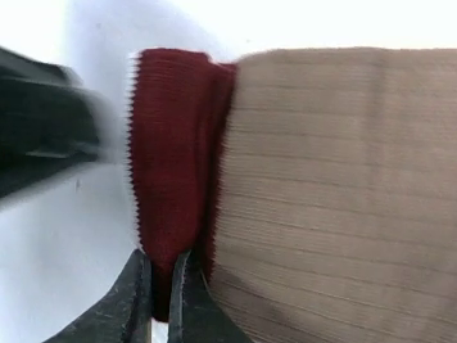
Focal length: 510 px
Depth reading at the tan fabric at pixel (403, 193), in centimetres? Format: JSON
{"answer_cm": 11.9}
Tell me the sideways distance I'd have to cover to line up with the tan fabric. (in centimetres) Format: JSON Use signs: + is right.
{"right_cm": 5.7}
